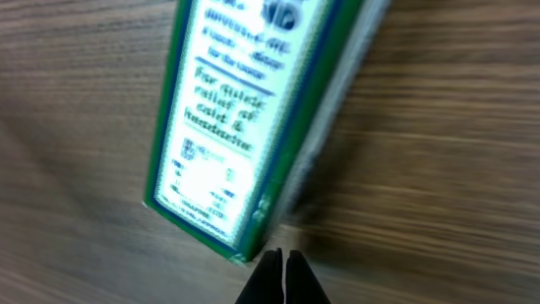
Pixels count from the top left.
the spot at (127, 201) range from camera: 12.9 cm
the spot at (127, 201) → the spot at (7, 287) length: 15.2 cm
camera-to-spot at (464, 105) distance: 6.9 cm
the spot at (384, 66) range from camera: 7.3 cm
additional distance the spot at (94, 211) beyond the spot at (223, 186): 7.2 cm
camera-to-spot at (7, 287) distance: 21.0 cm
the spot at (385, 250) observed depth: 9.0 cm
